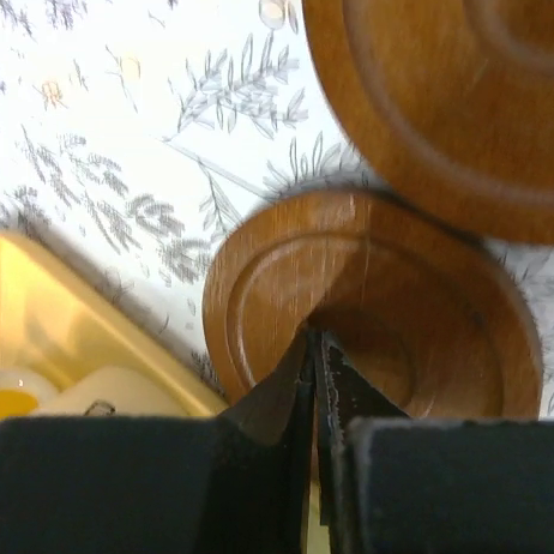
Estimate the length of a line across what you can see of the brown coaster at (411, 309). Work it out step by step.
True size ~ 10.1 cm
Edges: (204, 288), (530, 312)
Size in pixels = sqrt((530 - 204)**2 + (312 - 288)**2) = 327 px
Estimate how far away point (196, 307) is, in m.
0.18
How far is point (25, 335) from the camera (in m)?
0.24
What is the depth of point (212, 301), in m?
0.16
